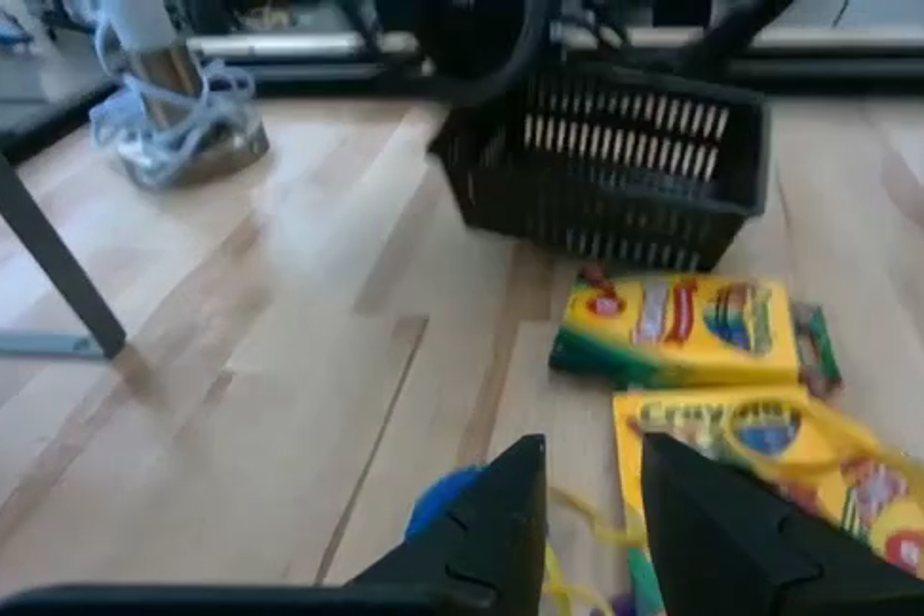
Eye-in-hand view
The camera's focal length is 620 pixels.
**Question:** For a person standing where the camera is and facing the same way, which hand, left or right, is nearer to the yellow-and-green crayon box near (660, 331)? Return JSON.
**Answer:** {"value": "right"}

**Question:** Turned upside down by a half turn, would the image show the black basket near (605, 164) in its right half? Return JSON.
**Answer:** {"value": "no"}

